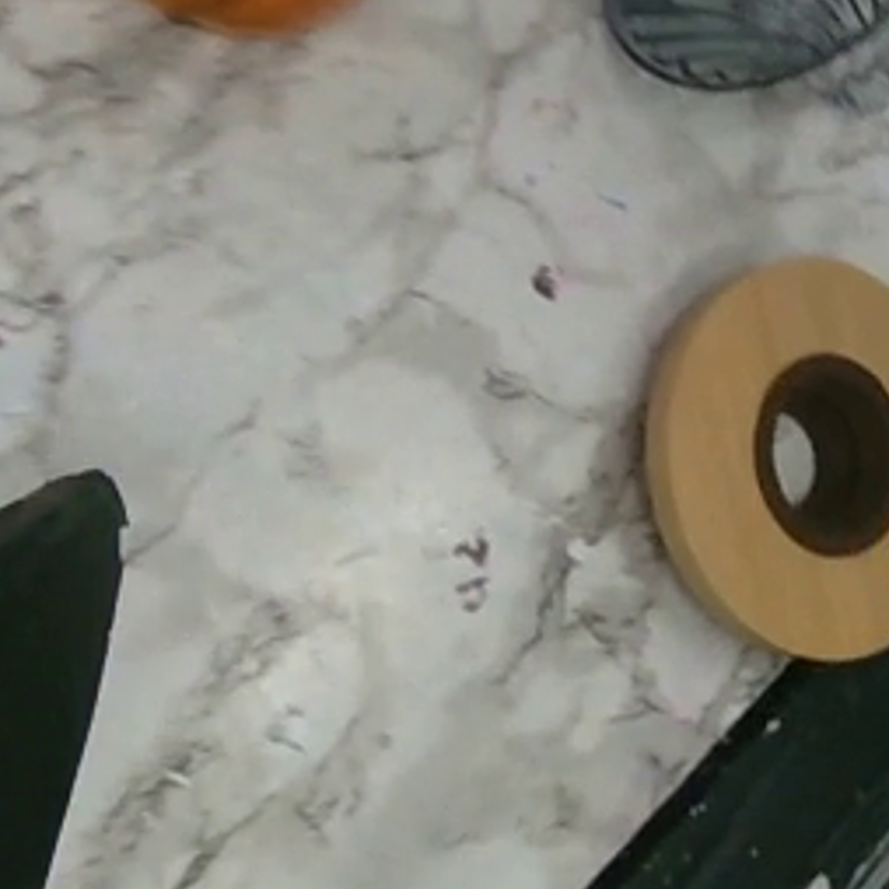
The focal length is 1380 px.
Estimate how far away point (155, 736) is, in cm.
31.9
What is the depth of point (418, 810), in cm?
35.1
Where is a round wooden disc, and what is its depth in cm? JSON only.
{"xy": [820, 579], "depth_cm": 40.1}
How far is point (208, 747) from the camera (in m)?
0.325
